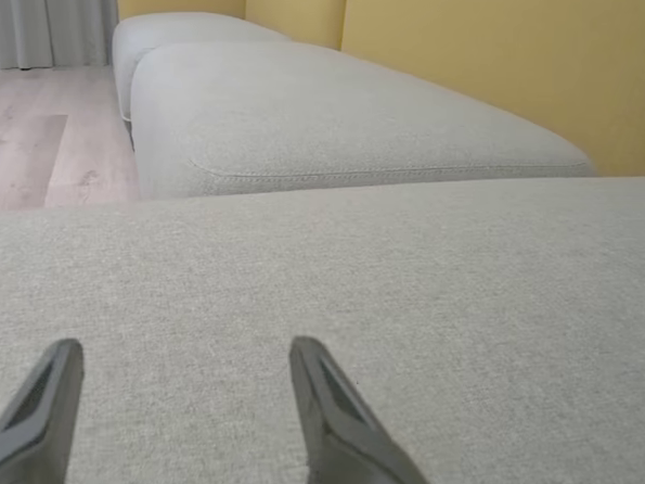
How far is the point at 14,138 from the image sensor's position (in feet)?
5.947

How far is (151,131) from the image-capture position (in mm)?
951

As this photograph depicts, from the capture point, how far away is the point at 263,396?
21.2cm

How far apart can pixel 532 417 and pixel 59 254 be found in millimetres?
260

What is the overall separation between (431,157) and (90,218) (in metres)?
0.455

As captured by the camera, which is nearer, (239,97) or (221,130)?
(221,130)

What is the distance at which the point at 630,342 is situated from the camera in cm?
28.3

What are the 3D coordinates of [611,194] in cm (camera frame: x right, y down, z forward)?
(22.9, -3.5, 50.4)

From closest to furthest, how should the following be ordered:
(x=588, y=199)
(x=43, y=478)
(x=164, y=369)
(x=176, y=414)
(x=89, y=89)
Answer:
(x=43, y=478) < (x=176, y=414) < (x=164, y=369) < (x=588, y=199) < (x=89, y=89)

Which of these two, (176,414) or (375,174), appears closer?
(176,414)

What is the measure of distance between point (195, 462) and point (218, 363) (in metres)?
0.055

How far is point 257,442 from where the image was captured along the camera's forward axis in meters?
0.190

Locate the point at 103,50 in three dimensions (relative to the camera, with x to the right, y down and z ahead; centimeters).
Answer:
(-140.7, -126.5, 339.6)

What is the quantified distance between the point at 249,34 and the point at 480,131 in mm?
1191

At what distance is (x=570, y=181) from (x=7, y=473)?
1.843 feet

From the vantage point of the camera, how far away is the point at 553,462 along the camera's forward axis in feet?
0.684

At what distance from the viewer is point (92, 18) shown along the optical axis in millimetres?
3336

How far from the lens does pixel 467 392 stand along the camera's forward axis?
233 millimetres

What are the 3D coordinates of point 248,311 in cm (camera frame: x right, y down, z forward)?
(-3.6, 3.5, 26.3)

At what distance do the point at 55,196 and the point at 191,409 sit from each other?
135.3 centimetres

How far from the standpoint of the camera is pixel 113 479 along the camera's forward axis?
165 millimetres

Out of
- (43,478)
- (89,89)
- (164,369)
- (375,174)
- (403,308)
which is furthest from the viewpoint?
(89,89)

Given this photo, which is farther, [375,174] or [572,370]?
[375,174]
